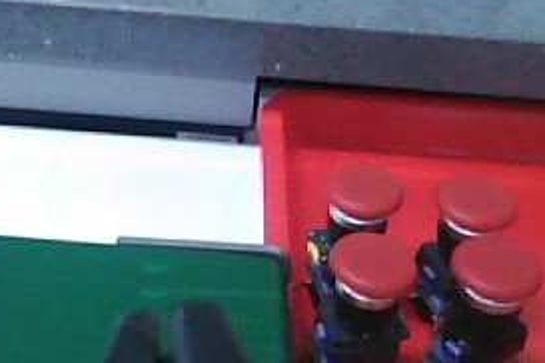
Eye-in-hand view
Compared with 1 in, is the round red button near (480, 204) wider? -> Yes
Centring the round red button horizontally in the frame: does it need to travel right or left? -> Left
